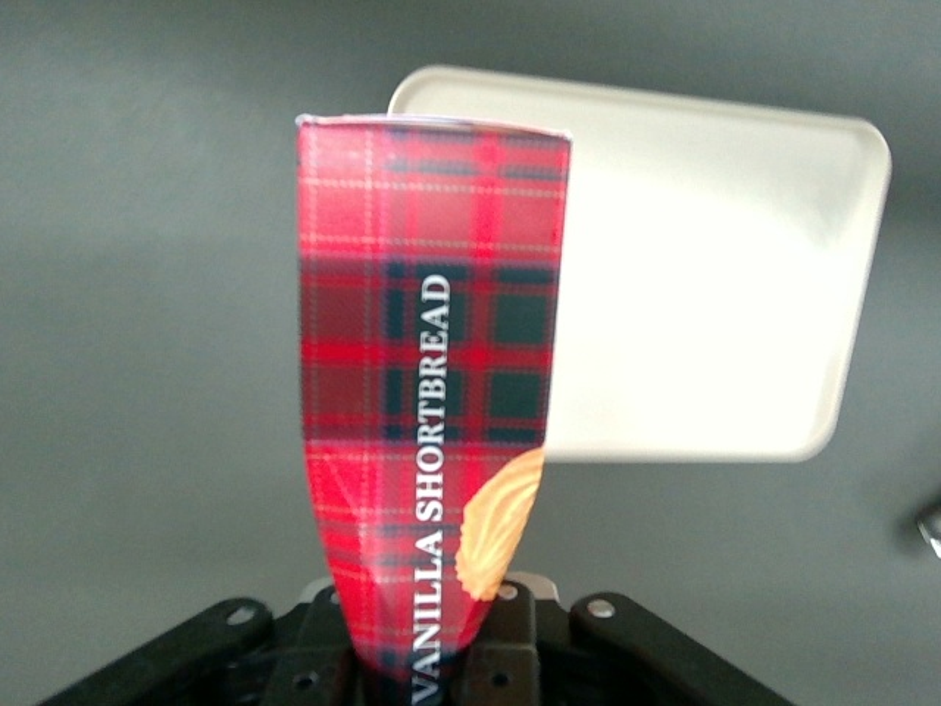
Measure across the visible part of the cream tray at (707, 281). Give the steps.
Physical size ~ 27.6 cm
Edges: (598, 463), (645, 94)
Size in the image = sqrt((645 - 598)**2 + (463 - 94)**2) = 372 px
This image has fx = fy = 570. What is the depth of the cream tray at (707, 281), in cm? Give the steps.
Depth = focal length * physical size / size in the image = 570 * 27.6 / 372 = 42.3 cm
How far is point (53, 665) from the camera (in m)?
0.414
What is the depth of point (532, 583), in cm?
37.0
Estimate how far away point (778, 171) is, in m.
0.426
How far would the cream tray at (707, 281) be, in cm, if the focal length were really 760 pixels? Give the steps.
Depth = focal length * physical size / size in the image = 760 * 27.6 / 372 = 56.4 cm
